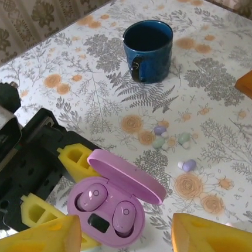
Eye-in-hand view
Is the separation between the open charging case at x=113, y=202 and the tool tip below 20 cm? Answer yes or no. Yes
